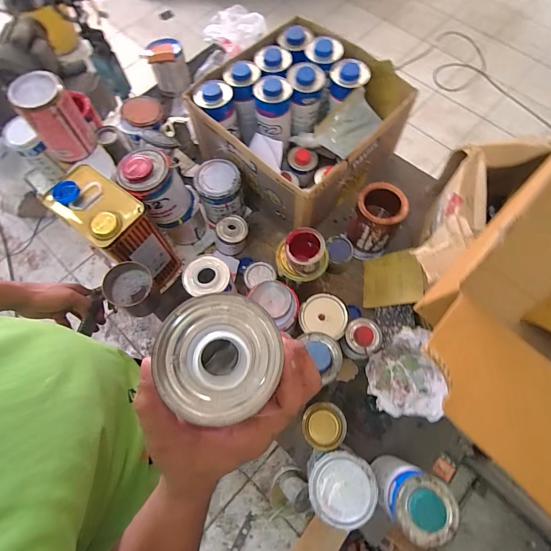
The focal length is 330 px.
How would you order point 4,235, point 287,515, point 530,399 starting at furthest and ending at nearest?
1. point 4,235
2. point 287,515
3. point 530,399

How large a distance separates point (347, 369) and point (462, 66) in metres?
2.44

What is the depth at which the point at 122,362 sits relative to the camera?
49.7 centimetres

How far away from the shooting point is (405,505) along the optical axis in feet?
1.53

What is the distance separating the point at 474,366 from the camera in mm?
314

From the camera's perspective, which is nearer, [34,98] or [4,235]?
[34,98]

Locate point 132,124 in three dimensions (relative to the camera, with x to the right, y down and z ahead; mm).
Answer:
(-352, -372, 820)

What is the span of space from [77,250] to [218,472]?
1.82m

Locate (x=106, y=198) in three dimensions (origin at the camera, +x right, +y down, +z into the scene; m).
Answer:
(-0.306, -0.139, 0.602)

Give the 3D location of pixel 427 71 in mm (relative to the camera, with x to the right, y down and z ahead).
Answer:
(1002, -1342, 2188)

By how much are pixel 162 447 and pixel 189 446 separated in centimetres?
1.7

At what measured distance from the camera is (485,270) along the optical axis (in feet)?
1.56

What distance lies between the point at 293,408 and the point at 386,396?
495 millimetres

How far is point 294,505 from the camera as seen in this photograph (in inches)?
46.56

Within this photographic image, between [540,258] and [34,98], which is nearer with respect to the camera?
[540,258]

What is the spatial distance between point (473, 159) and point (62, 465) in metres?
0.71

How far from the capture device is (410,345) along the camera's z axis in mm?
654

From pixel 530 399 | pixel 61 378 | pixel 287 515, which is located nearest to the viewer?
pixel 530 399

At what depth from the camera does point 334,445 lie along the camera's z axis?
54.9 cm

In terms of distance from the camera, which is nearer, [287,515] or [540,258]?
[540,258]

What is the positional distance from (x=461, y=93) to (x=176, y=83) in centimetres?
196.6

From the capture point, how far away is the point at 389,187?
74.4cm

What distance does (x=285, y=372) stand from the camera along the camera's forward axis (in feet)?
0.68
